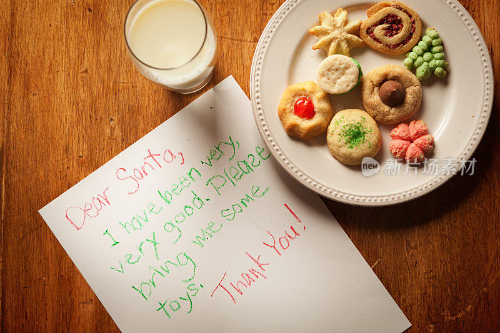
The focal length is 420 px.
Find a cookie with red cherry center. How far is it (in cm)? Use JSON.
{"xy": [305, 110], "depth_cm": 37.7}
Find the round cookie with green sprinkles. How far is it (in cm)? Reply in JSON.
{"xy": [353, 137], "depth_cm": 37.4}
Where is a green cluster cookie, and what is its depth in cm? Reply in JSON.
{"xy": [427, 56], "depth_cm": 37.8}
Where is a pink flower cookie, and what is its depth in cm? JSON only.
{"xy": [411, 141], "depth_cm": 38.3}
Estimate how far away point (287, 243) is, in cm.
40.6
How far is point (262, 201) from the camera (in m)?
0.407
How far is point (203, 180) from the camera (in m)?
0.410
